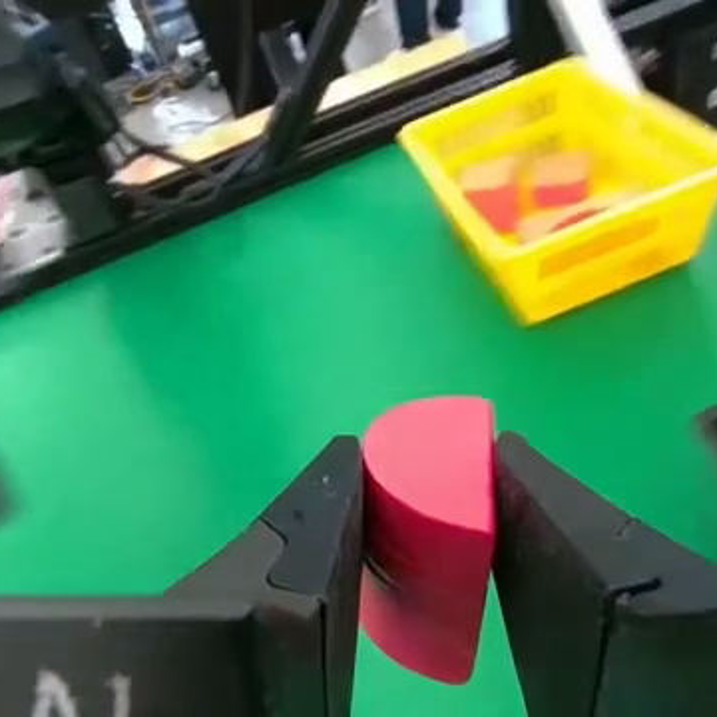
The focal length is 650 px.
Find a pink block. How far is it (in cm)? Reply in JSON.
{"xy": [429, 522], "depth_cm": 8.4}
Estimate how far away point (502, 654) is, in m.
0.21
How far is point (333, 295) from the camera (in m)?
0.38
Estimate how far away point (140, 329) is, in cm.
40.6
